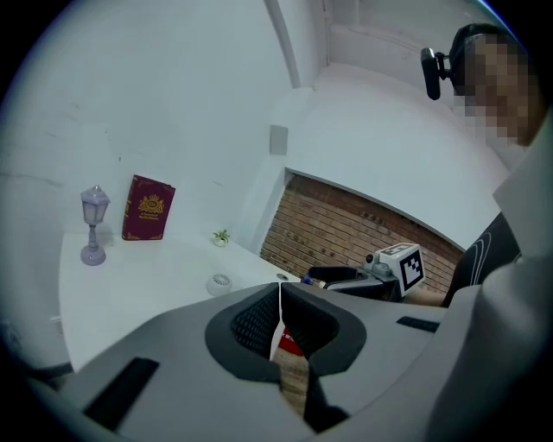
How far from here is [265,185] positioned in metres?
0.98

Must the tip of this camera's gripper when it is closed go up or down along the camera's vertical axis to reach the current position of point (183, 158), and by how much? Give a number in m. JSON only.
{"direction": "up", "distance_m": 0.301}

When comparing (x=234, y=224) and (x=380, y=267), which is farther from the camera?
(x=234, y=224)

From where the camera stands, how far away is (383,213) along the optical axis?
2.935ft

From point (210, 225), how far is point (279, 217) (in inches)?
23.32

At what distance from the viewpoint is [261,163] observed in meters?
0.95

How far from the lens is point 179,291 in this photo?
273 mm

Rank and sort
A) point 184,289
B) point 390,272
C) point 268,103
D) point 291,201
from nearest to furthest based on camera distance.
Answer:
point 390,272
point 184,289
point 268,103
point 291,201

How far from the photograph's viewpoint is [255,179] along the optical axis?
3.148ft

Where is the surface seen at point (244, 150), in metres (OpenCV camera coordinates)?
(-0.203, -0.422, 0.735)

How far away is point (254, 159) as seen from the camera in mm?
853

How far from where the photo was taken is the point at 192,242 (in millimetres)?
555

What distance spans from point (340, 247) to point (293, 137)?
94.4 cm

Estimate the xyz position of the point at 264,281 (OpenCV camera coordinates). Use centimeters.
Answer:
(-5.2, 26.7, 51.9)

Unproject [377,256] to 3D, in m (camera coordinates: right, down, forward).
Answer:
(0.187, 0.071, 0.204)

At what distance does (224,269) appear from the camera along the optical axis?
0.48 meters

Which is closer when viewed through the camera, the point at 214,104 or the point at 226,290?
the point at 226,290

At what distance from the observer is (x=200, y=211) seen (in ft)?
2.04

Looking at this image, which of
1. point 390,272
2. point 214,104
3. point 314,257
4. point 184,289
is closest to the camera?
point 390,272

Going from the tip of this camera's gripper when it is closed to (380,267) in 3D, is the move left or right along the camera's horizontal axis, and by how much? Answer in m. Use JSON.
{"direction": "right", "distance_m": 0.171}

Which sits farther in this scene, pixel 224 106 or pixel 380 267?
pixel 224 106

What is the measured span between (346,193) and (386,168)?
378 mm

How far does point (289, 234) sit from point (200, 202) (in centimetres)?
73.2

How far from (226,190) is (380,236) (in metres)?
1.19

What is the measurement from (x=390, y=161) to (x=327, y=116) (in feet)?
2.14

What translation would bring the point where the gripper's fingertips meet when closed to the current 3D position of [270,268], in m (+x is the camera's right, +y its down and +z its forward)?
(-0.046, 0.212, 0.557)

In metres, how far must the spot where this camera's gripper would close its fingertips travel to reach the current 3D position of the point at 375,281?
0.15
